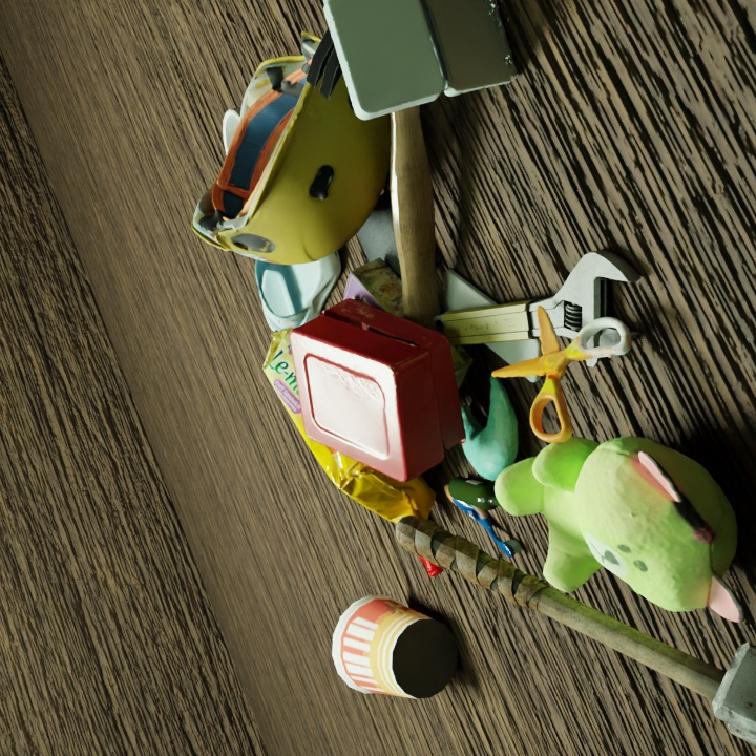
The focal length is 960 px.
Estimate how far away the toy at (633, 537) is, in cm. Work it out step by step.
Endpoints: (494, 492), (737, 537)
Real size ≈ 17.3 cm
Size in the image = √((737 - 494)² + (537 - 492)²) = 247 px
Depth = focal length · real size / size in the image = 960 · 17.3 / 247 = 67.2 cm
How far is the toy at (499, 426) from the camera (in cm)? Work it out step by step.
Endpoints: (491, 377), (491, 481)
Real size ≈ 9.6 cm
Size in the image = 481 - 377 = 104 px
Depth = focal length · real size / size in the image = 960 · 9.6 / 104 = 88.6 cm
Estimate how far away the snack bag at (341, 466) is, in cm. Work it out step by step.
Endpoints: (269, 342), (427, 517)
Real size ≈ 26.4 cm
Size in the image = √((427 - 269)² + (517 - 342)²) = 236 px
Depth = focal length · real size / size in the image = 960 · 26.4 / 236 = 107.4 cm
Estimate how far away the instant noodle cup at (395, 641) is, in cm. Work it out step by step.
Endpoints: (331, 648), (458, 648)
Real size ≈ 15.7 cm
Size in the image = 458 - 331 = 127 px
Depth = focal length · real size / size in the image = 960 · 15.7 / 127 = 118.7 cm
